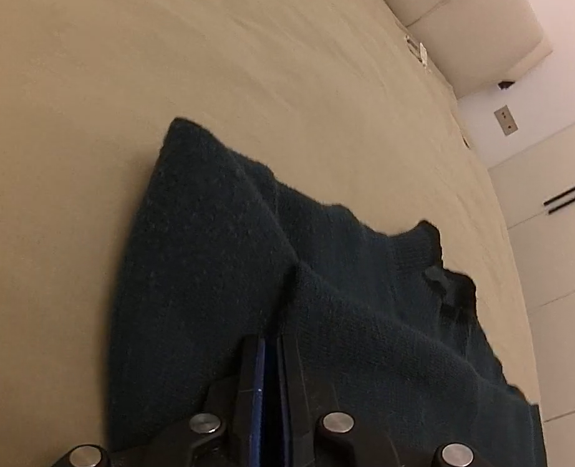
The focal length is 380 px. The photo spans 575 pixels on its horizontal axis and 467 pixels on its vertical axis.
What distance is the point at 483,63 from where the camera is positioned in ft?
5.29

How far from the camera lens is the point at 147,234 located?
113 mm

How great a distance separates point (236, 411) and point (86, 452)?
0.04m

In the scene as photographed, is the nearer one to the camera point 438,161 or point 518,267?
point 438,161

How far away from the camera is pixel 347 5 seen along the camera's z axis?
0.66 metres

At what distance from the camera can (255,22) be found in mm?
266

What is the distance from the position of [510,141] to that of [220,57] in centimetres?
234.3

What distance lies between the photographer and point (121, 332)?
0.10m

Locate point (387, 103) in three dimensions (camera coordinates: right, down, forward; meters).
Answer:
(0.123, -0.159, 0.448)

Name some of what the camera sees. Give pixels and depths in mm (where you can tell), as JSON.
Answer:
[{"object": "beige bed sheet", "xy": [0, 95]}, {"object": "dark teal knit garment", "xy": [219, 244], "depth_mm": 125}]

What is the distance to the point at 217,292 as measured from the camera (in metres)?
0.12

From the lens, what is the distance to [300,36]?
1.076 feet

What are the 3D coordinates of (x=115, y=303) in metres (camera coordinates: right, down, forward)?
(-0.048, 0.019, 0.101)

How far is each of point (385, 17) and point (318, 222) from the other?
115.1 centimetres

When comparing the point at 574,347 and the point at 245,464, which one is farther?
the point at 574,347

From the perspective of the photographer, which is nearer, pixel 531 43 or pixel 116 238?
pixel 116 238

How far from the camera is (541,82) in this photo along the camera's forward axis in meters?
1.73

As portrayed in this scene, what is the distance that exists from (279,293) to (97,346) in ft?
0.22
